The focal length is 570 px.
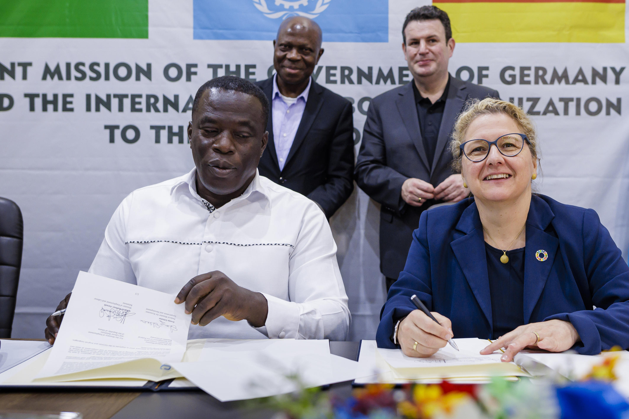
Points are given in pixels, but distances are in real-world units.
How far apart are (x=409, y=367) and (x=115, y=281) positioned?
0.72 m

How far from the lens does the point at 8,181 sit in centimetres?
344

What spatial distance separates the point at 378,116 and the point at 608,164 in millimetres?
1359

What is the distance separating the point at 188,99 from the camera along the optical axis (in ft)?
10.8

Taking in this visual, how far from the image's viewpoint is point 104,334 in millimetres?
1366

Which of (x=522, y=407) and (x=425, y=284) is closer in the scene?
(x=522, y=407)

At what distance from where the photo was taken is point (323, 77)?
326 centimetres

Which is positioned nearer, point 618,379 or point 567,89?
point 618,379

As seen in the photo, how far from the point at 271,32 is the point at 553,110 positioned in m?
1.67

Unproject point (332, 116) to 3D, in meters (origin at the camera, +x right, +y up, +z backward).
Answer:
(0.10, 0.50, -3.05)

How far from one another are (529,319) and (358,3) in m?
2.22

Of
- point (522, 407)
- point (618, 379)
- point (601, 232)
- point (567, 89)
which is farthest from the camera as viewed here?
point (567, 89)

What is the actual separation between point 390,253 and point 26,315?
2.16 m

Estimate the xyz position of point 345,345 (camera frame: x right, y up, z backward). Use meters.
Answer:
(0.08, -0.35, -1.47)

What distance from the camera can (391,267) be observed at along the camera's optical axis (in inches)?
116

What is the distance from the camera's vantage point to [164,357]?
1.31 meters

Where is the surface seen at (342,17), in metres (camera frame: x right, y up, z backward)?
(0.16, 1.09, -3.20)

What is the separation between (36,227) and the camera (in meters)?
3.45

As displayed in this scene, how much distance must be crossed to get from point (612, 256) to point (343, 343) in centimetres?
82

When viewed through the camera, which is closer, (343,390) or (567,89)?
(343,390)

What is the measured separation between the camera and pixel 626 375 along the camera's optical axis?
112 cm

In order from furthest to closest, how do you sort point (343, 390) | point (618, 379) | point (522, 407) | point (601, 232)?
point (601, 232) → point (343, 390) → point (618, 379) → point (522, 407)

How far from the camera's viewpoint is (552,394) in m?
0.44
